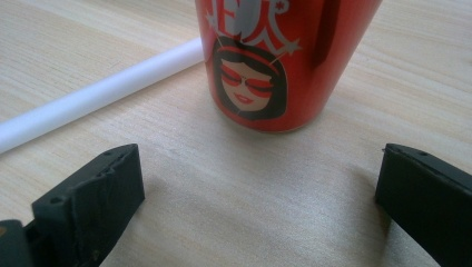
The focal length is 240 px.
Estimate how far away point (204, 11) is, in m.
0.069
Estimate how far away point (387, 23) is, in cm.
14.3
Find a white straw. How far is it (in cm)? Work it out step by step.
Position in the image: (95, 94)
Edge pixels: (94, 83), (105, 106)
Apparent span = √((105 - 94)² + (106 - 83)²) = 25 px
Physical span ≈ 1.2 cm
Depth = focal length × physical span / apparent span = 240 × 1.2 / 25 = 11.5 cm
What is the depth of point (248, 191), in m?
0.098
